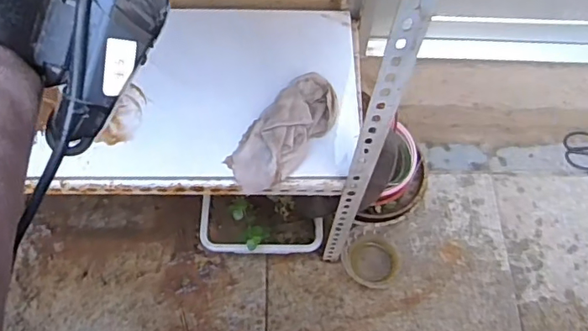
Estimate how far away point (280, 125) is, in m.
0.721
